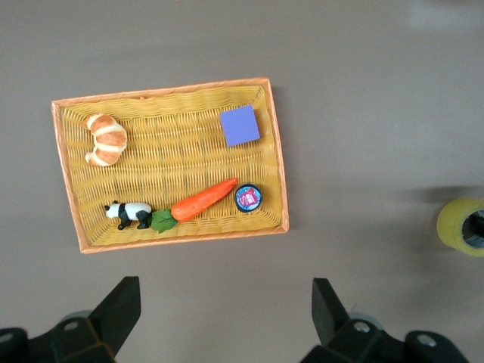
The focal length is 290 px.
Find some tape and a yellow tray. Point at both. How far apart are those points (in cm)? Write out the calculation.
Tape: at (463, 225), depth ≈ 60.6 cm
Yellow tray: at (174, 166), depth ≈ 58.6 cm
Gap in the image plane ≈ 60.8 cm
Depth gap = 60.6 - 58.6 = 2.0 cm
Straight-line distance = √(gap in the image plane² + depth gap²) = √(60.8² + 2.0²) = 60.8 cm
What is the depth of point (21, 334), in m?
0.100
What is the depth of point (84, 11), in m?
0.559
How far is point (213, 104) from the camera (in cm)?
56.0
